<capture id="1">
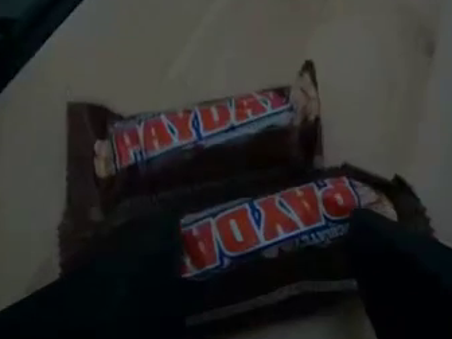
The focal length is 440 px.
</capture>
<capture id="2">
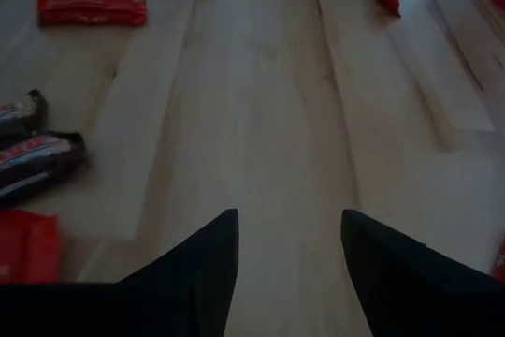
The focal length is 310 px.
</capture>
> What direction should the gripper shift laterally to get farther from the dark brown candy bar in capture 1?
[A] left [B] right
B
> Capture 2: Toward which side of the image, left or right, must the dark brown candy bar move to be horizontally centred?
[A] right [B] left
A
